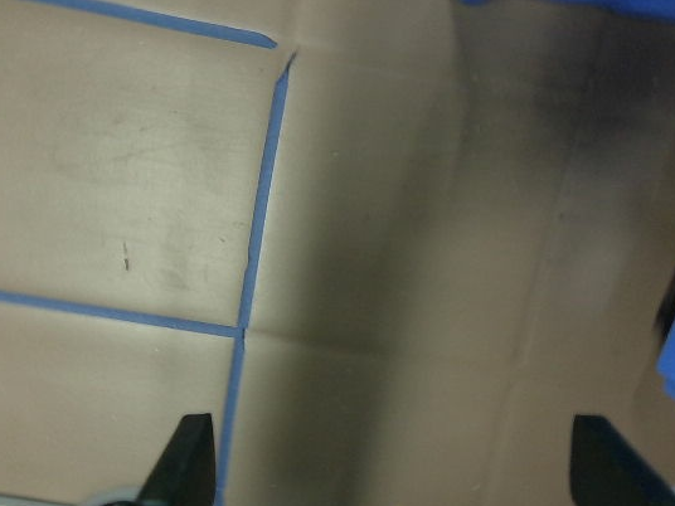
In this image, the depth of pixel (528, 460) is roughly 53 centimetres.
Pixel (364, 259) sits 48 centimetres from the camera.
The range from the camera to pixel (122, 120) is 45 centimetres.
From the camera's viewpoint, the farther of pixel (67, 436) and pixel (170, 499) is pixel (67, 436).
The direct distance between pixel (566, 134) and pixel (170, 499) works out to 43 centimetres.
From the viewpoint of this photo, pixel (657, 242) is 48 centimetres away.
From the viewpoint of this photo, pixel (566, 134) is 46 centimetres away.
The estimated distance from pixel (67, 436) to pixel (122, 120) is 28 centimetres.
